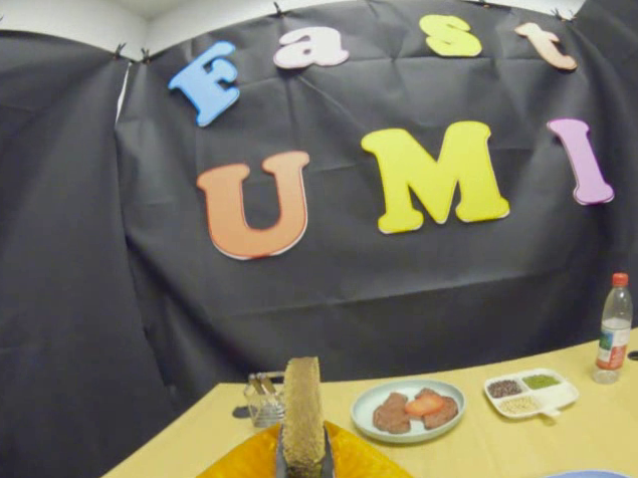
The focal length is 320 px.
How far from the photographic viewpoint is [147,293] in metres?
0.803

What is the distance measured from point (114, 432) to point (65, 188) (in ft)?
2.374

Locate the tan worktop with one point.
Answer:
(599,436)

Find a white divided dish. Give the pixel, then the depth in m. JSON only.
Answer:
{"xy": [562, 397], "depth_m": 0.369}

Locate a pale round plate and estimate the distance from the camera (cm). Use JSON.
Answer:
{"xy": [370, 426], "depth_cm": 44.6}

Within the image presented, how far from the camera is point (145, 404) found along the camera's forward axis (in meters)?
0.671

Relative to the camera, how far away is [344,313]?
2.568 ft

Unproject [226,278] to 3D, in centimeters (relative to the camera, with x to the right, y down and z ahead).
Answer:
(-24.7, 11.7, 83.5)

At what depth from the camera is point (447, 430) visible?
396 mm

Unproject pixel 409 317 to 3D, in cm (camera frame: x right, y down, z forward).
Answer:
(22.5, 21.9, 75.6)

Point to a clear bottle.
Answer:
(614, 329)

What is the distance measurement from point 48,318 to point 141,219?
40.7 cm

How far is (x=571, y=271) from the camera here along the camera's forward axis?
688 millimetres

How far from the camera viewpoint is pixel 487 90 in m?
0.767

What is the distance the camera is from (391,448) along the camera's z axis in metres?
0.382

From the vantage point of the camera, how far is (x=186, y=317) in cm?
83.0

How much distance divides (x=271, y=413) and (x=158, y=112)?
3.356 ft

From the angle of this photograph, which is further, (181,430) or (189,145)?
(189,145)

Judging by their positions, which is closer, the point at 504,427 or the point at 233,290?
the point at 504,427

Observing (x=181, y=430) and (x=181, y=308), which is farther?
(x=181, y=308)

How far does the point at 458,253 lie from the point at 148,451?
857 mm
